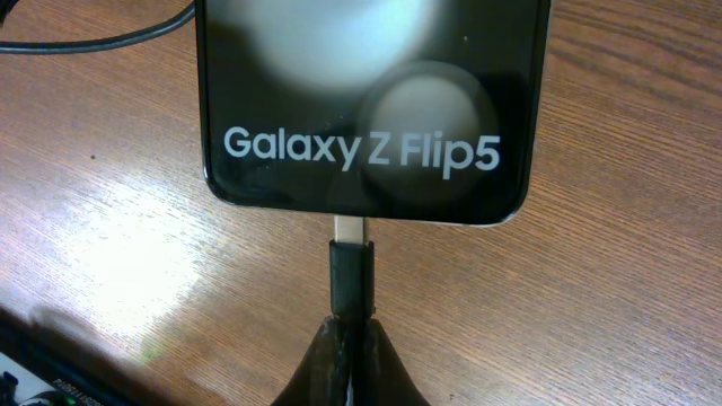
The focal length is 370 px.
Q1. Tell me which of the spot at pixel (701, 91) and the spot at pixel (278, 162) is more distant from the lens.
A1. The spot at pixel (701, 91) is further away.

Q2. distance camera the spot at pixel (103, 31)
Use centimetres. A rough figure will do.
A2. The depth is 27 cm.

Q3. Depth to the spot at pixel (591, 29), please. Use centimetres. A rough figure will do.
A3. Approximately 19 cm.

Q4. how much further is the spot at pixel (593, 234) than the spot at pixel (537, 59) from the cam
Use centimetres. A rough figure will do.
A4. 13 cm.

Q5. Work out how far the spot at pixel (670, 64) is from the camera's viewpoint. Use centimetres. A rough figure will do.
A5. Somewhere near 19 cm.

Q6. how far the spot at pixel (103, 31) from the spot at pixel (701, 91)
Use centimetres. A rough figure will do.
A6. Roughly 38 cm.

